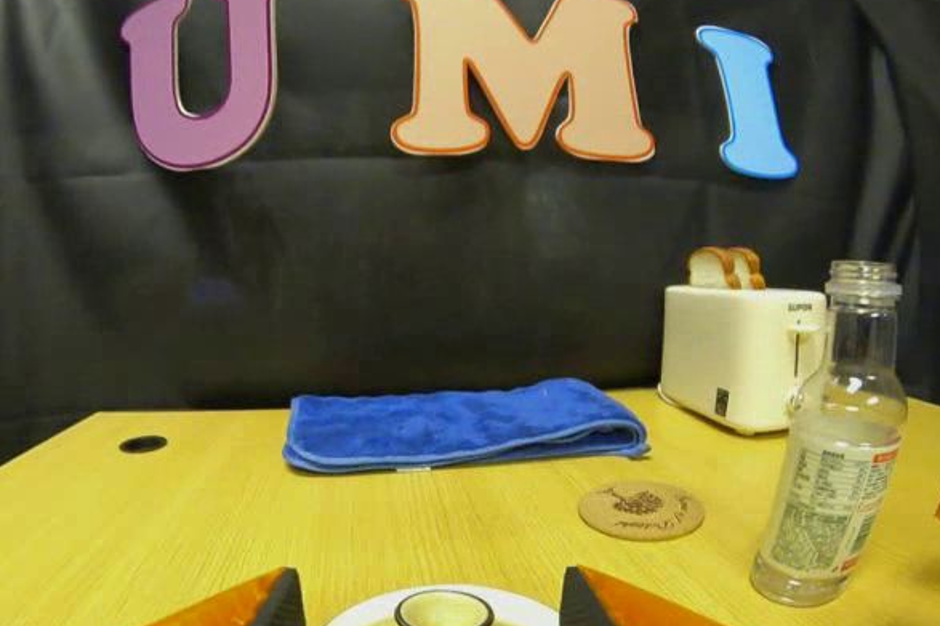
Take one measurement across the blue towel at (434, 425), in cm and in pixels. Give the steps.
Actual span ≈ 34.4 cm
Endpoints: (289, 434), (633, 415)
Span in pixels = √((633 - 289)² + (434 - 415)²) = 345 px
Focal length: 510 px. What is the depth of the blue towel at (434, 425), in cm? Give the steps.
Depth = focal length · actual span / span in pixels = 510 · 34.4 / 345 = 50.9 cm
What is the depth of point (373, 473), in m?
0.455
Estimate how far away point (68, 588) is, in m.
0.226
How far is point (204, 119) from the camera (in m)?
0.537
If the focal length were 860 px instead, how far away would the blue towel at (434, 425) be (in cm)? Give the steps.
Depth = focal length · actual span / span in pixels = 860 · 34.4 / 345 = 85.8 cm
